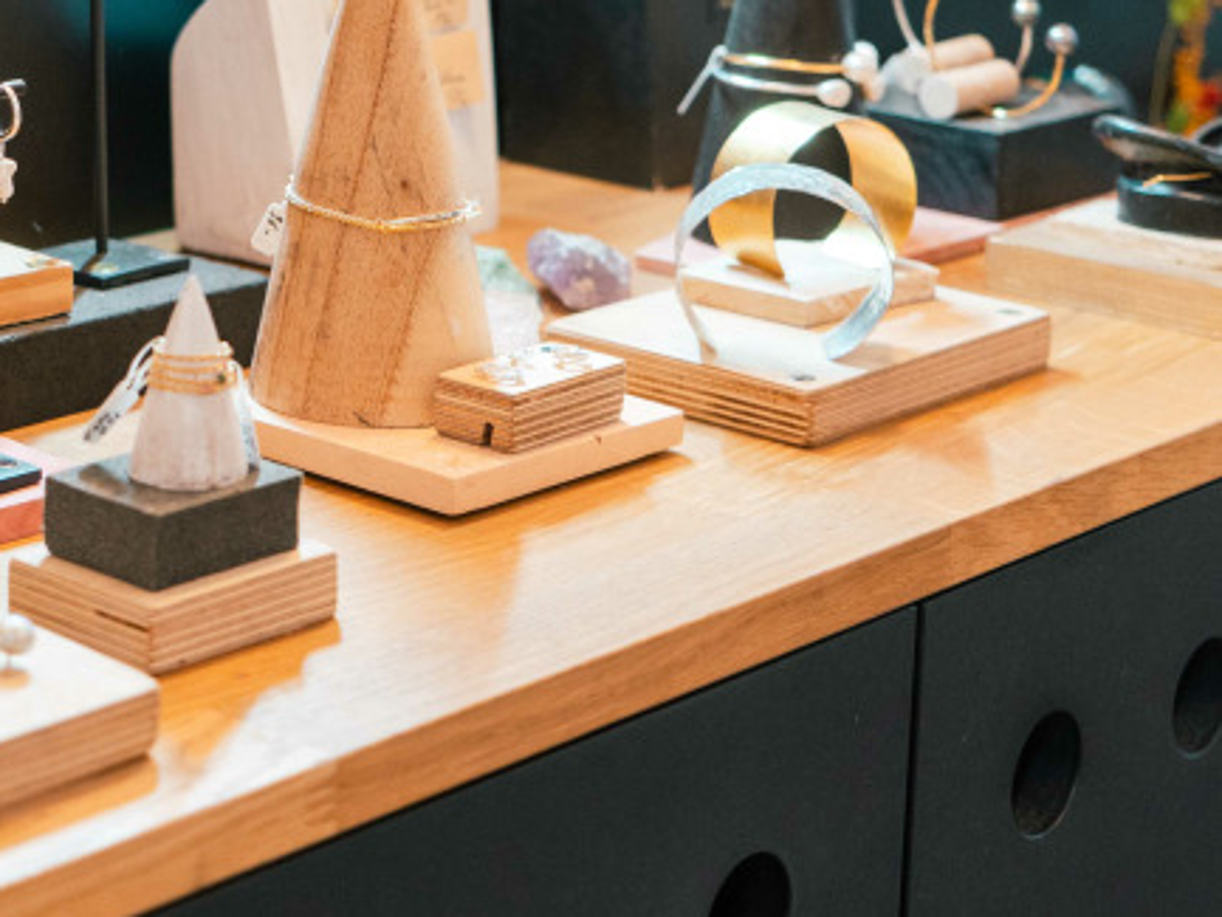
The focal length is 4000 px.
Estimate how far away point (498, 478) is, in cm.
115.8
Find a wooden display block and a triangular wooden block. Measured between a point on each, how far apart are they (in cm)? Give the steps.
Wooden display block: at (800, 371), depth: about 123.8 cm
Triangular wooden block: at (371, 277), depth: about 117.3 cm
Difference in the image plane: about 13.7 cm
Depth difference = 123.8 - 117.3 = 6.5 cm
Straight-line distance = sqrt(difference in the image plane^2 + depth difference^2) = sqrt(13.7^2 + 6.5^2) = 15.2 cm
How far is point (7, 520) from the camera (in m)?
1.138
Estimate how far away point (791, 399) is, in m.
1.217
